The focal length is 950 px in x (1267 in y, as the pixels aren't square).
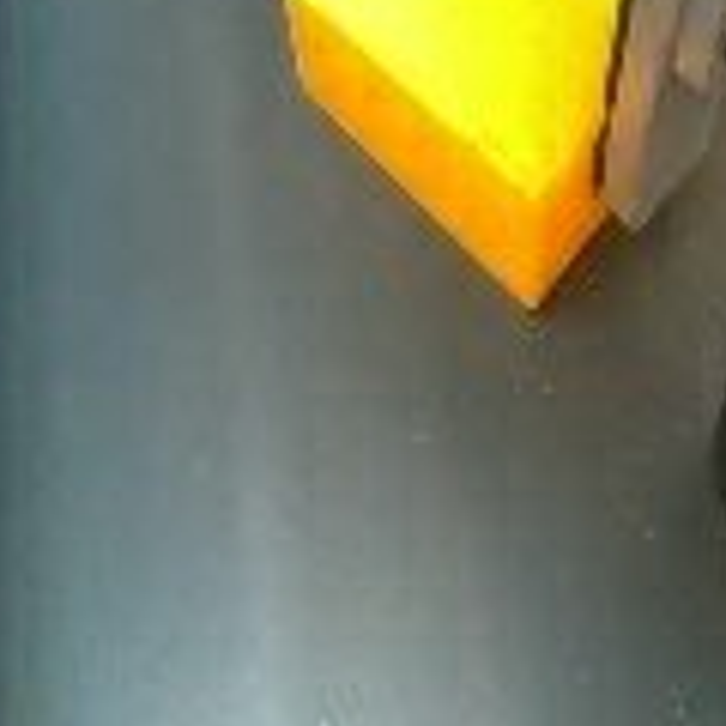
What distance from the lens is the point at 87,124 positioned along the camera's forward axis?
0.538 ft

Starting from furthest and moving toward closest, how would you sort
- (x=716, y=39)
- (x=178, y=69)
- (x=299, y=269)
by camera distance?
(x=178, y=69) → (x=299, y=269) → (x=716, y=39)

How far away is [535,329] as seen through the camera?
0.451 ft

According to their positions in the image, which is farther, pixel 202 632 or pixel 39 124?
pixel 39 124

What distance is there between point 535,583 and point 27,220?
9.2 cm

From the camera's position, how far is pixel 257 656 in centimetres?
12.4

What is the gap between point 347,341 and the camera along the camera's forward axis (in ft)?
0.461

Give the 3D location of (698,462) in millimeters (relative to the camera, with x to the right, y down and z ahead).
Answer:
(45, 10, 126)

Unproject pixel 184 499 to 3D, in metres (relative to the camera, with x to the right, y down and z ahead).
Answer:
(-0.024, 0.014, 0.134)

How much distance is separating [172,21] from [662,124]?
0.307 ft

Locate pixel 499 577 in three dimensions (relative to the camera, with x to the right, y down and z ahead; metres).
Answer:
(0.018, 0.020, 0.124)

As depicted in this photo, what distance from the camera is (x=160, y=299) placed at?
0.148 m

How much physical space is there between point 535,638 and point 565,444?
0.068ft

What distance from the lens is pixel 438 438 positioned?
0.435ft

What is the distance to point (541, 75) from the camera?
134 millimetres

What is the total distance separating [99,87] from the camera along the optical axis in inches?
6.59

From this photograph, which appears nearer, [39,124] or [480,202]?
[480,202]

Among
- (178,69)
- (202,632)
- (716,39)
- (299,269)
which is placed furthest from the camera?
(178,69)

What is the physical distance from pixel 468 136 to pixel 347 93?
0.026 m

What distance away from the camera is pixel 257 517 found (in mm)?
132

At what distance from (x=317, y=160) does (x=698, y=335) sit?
0.209ft

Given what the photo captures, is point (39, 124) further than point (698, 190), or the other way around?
point (39, 124)

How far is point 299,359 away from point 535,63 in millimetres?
47
